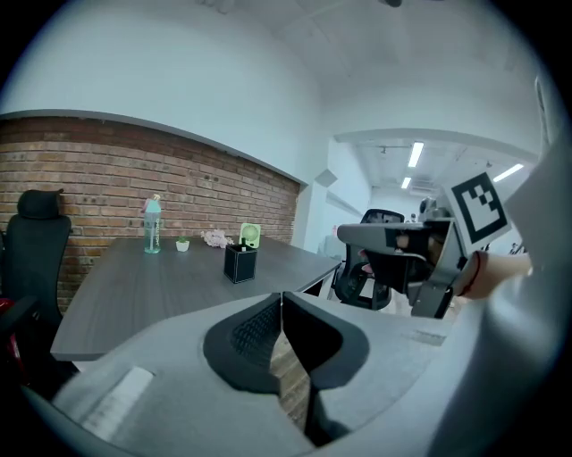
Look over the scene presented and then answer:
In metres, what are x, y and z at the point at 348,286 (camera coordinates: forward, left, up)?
(1.024, -0.532, -0.499)

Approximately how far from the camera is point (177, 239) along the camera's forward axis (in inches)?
29.11

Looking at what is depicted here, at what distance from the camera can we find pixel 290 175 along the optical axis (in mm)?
1363

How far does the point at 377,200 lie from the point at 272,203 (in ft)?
17.96

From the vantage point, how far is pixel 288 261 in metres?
0.76

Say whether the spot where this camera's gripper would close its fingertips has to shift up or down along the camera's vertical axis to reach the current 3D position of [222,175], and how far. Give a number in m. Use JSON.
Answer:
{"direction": "up", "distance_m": 0.456}

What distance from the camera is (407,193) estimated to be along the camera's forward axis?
4220 mm

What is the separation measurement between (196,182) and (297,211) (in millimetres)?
1212

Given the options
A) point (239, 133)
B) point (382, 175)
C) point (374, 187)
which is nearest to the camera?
point (239, 133)

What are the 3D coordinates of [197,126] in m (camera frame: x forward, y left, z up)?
(0.624, 0.532, 0.619)

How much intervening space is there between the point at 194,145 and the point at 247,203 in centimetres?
62.8

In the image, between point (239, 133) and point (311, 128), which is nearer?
point (239, 133)

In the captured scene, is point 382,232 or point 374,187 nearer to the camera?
point 382,232

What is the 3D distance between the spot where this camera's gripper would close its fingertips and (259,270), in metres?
0.52

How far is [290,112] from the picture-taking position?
1.16 m

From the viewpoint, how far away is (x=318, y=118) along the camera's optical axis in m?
1.57

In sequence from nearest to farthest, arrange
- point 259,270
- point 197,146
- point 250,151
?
point 259,270 < point 197,146 < point 250,151

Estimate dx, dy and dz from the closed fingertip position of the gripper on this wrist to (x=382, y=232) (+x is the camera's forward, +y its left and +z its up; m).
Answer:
(0.009, -0.090, 0.048)

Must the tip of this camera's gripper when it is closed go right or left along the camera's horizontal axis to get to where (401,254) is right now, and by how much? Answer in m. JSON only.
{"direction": "right", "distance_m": 0.111}

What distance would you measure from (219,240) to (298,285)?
0.54 metres

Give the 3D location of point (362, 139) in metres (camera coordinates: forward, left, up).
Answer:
(1.462, -1.028, 1.166)

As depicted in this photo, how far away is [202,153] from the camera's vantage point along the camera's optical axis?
80.1cm

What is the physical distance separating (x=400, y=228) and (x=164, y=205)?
1069 millimetres

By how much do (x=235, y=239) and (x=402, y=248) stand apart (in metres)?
1.05

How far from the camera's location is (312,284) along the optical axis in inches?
22.32

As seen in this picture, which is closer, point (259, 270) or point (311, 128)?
point (259, 270)

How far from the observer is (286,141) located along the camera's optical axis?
120.9 centimetres
